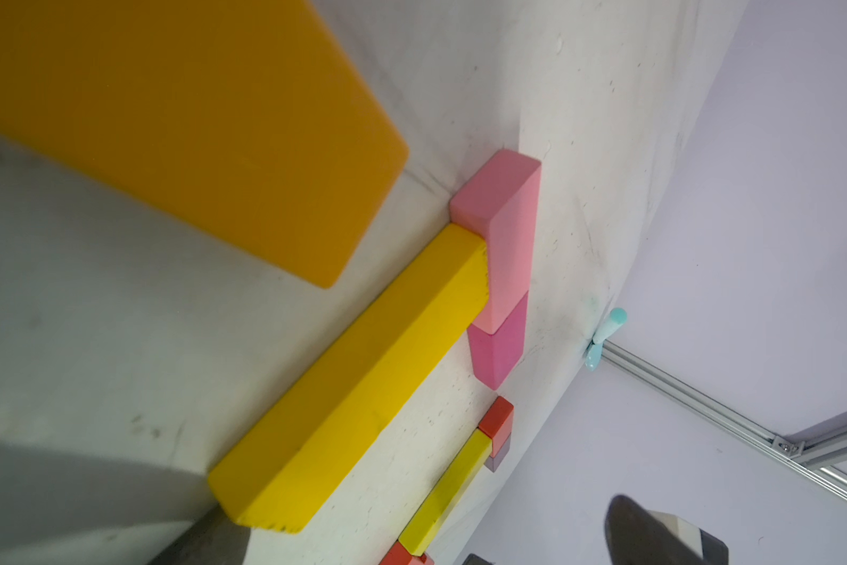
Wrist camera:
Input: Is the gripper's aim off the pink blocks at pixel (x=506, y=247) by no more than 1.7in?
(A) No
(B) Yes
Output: (A)
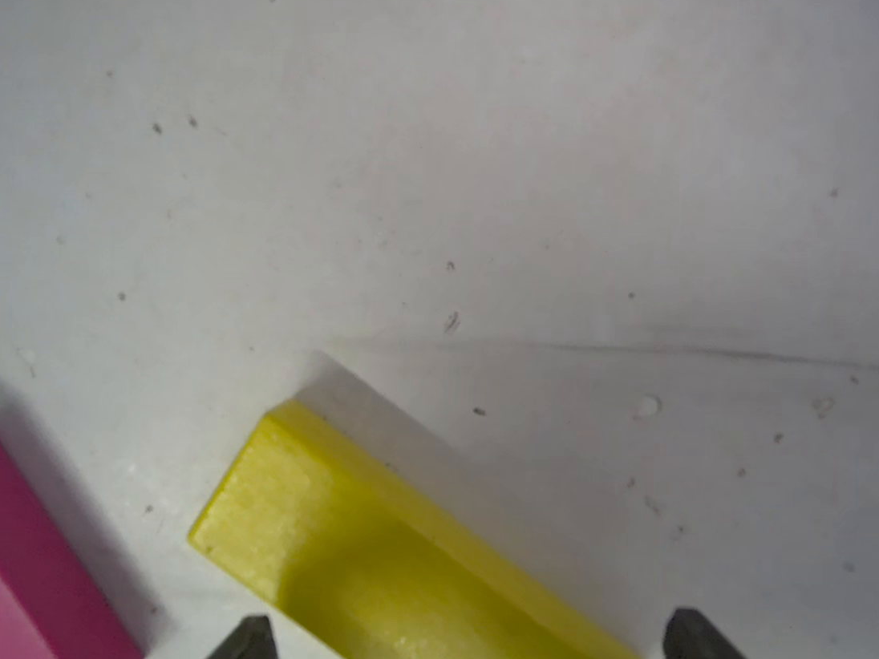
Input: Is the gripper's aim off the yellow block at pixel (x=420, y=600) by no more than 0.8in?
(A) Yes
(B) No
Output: (A)
